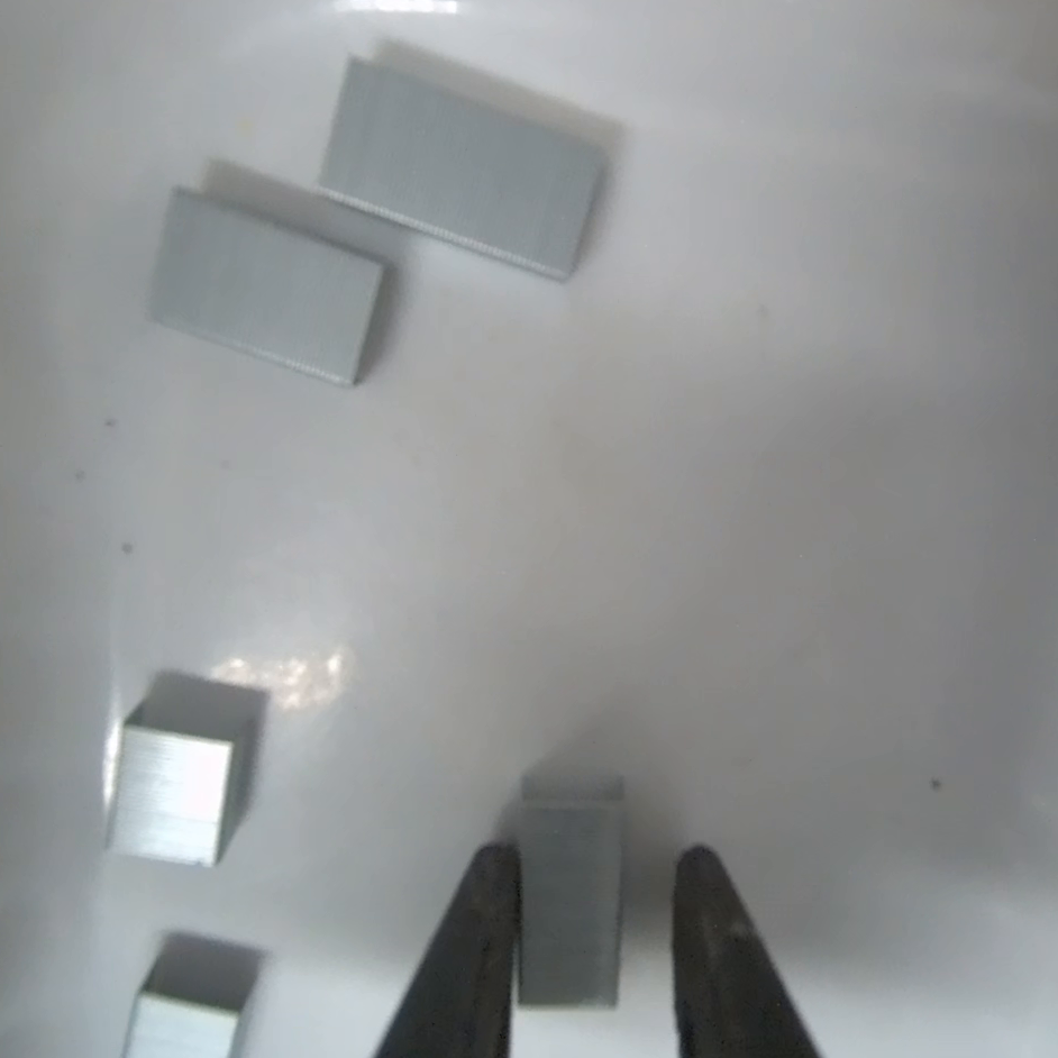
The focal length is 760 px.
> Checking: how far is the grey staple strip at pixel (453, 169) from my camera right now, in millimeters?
78mm
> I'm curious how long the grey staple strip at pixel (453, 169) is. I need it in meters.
0.027m
